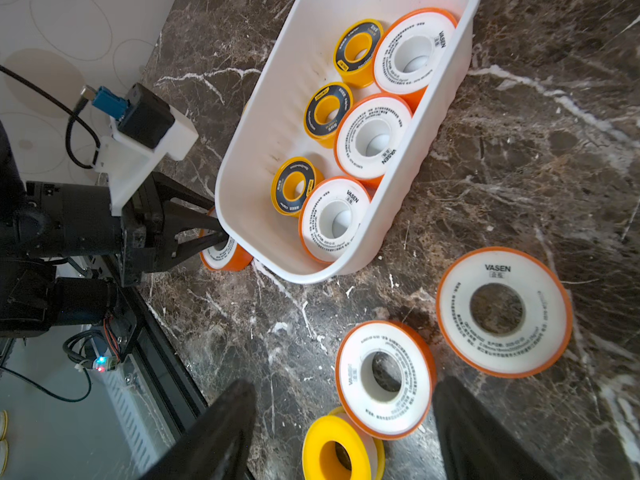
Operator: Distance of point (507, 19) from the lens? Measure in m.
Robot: Maybe 0.202 m.
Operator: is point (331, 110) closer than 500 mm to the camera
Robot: Yes.
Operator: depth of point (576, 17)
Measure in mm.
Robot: I'd estimate 176 mm.
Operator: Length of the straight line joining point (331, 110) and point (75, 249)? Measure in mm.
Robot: 247 mm
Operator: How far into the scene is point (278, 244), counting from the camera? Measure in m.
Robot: 0.254 m from the camera.
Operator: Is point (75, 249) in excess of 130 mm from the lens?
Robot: Yes.
